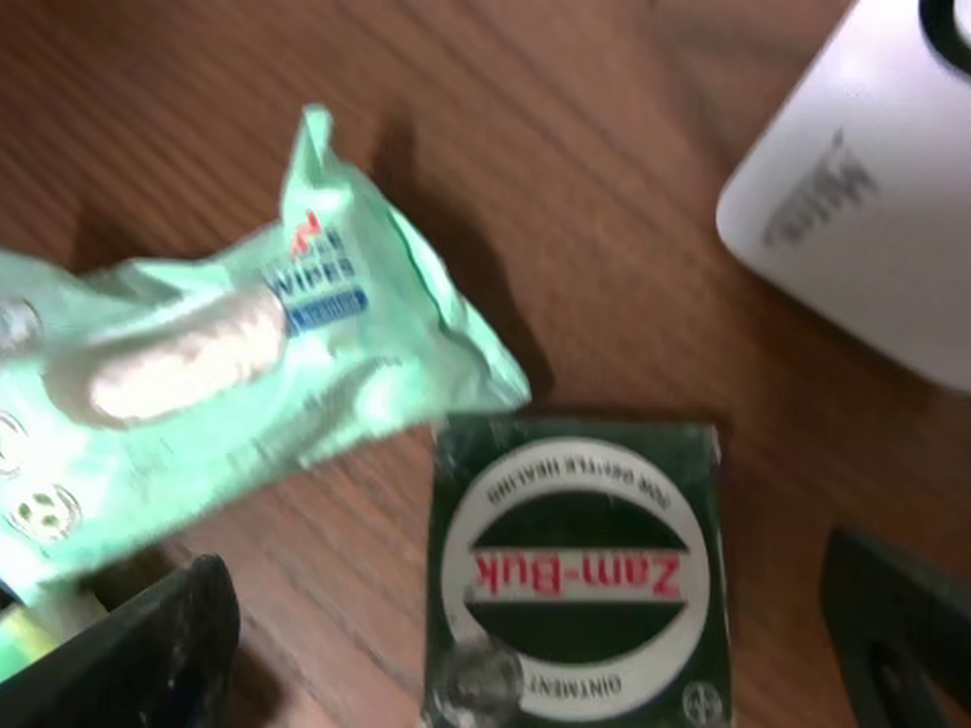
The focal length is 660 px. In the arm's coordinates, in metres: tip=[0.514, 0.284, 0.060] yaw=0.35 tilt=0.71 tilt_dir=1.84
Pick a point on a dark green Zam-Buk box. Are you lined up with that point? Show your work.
Dark green Zam-Buk box: at (537, 482)
Going straight down, the gripper lands at: (490, 582)
Gap right in the image ≈ 0.009 m
Gap up in the image ≈ 0.021 m
Image right, in the arm's axes = (cos(yaw), sin(yaw)) = (cos(0.35), sin(0.35)) = (0.939, 0.343)
Image up, in the arm's axes = (-sin(yaw), cos(yaw)) = (-0.343, 0.939)
Move = gap right · image right + gap up · image up = 0.009 · (0.939, 0.343) + 0.021 · (-0.343, 0.939) = (0.001, 0.023) m
New position = tip + move = (0.514, 0.284) + (0.001, 0.023) = (0.515, 0.307) m
Length of the move = √(0.001² + 0.023²) = 0.023 m
Lined up (within 0.02 m)? 0.023 ≥ 0.02, so no
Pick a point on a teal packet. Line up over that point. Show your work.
Teal packet: at (126, 391)
Going straight down, the gripper lands at: (490, 582)
Gap right in the image ≈ -0.071 m
Gap up in the image ≈ 0.036 m
Image right, in the arm's axes = (cos(yaw), sin(yaw)) = (cos(0.35), sin(0.35)) = (0.939, 0.343)
Image up, in the arm's axes = (-sin(yaw), cos(yaw)) = (-0.343, 0.939)
Move = gap right · image right + gap up · image up = -0.071 · (0.939, 0.343) + 0.036 · (-0.343, 0.939) = (-0.079, 0.009) m
New position = tip + move = (0.514, 0.284) + (-0.079, 0.009) = (0.435, 0.293) m
Length of the move = √((-0.079)² + 0.009²) = 0.080 m
Lined up already (within 0.02 m)? 0.080 ≥ 0.02, so no
